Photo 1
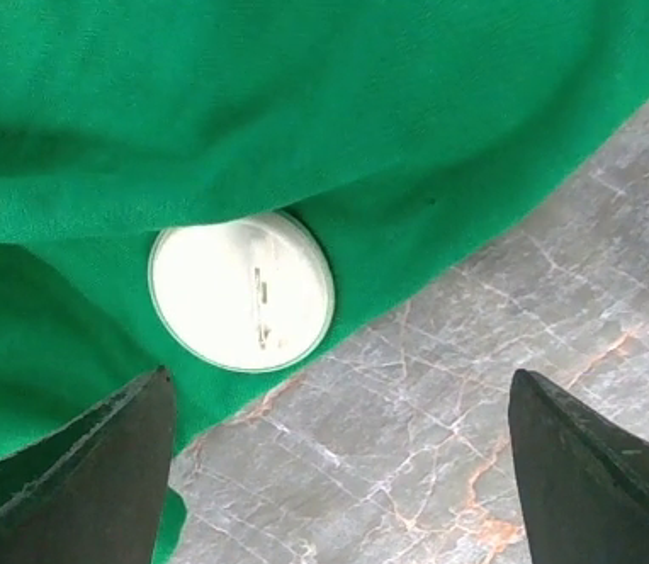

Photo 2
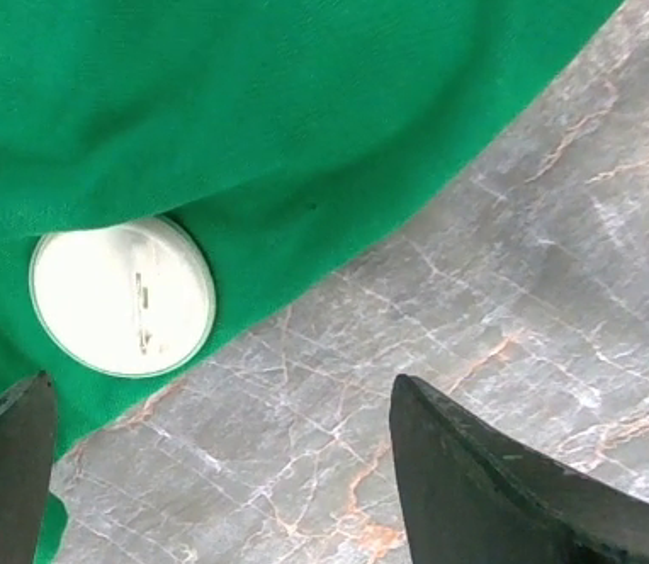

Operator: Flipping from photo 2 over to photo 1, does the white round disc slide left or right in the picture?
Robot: right
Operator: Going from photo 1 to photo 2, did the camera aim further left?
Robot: no
